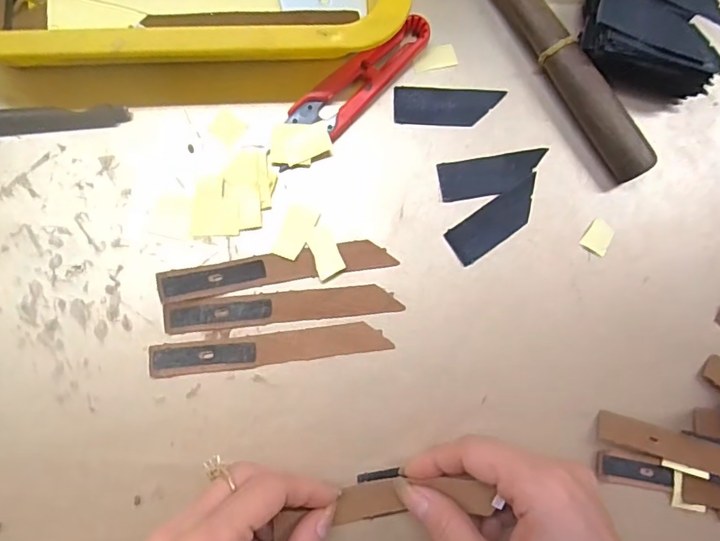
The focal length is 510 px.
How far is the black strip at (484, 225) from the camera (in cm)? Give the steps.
Endpoints: (444, 238), (536, 174)
Real size ≈ 6.5 cm
Apparent size = √((536 − 444)² + (238 − 174)²) = 112 px
Distance = focal length × real size ÷ apparent size = 510 × 6.5 ÷ 112 = 29.6 cm
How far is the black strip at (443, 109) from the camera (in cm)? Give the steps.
Endpoints: (393, 94), (503, 98)
Real size ≈ 6.6 cm
Apparent size = √((503 − 393)² + (98 − 94)²) = 110 px
Distance = focal length × real size ÷ apparent size = 510 × 6.6 ÷ 110 = 30.6 cm
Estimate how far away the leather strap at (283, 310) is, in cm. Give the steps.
Endpoints: (163, 319), (392, 296)
Real size ≈ 12.6 cm
Apparent size = √((392 − 163)² + (319 − 296)²) = 230 px
Distance = focal length × real size ÷ apparent size = 510 × 12.6 ÷ 230 = 27.9 cm
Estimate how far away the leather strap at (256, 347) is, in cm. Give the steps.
Endpoints: (148, 365), (386, 337)
Real size ≈ 13.0 cm
Apparent size = √((386 − 148)² + (365 − 337)²) = 240 px
Distance = focal length × real size ÷ apparent size = 510 × 13.0 ÷ 240 = 27.6 cm
